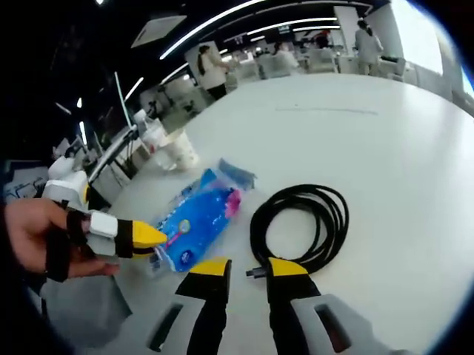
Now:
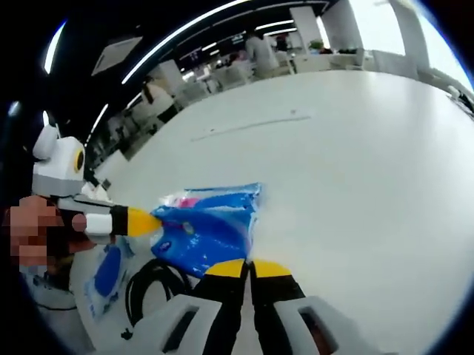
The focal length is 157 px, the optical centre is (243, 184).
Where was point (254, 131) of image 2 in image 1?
[337, 114]
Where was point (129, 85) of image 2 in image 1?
[166, 61]
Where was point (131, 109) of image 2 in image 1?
[165, 85]
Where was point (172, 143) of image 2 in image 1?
[248, 111]
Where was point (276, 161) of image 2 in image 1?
[364, 136]
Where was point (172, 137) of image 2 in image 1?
[242, 107]
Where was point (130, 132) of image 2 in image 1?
[163, 106]
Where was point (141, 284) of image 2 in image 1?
[270, 215]
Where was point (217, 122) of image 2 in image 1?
[294, 101]
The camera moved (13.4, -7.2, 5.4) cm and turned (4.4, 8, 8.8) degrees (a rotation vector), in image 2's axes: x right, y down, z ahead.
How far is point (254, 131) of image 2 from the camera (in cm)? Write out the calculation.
Match in image 1: (337, 114)
Lens distortion: too large to triangulate
Depth ~ 28.7 cm
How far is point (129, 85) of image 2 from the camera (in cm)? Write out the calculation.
Match in image 1: (166, 61)
Lens distortion: too large to triangulate
Depth ~ 287.2 cm
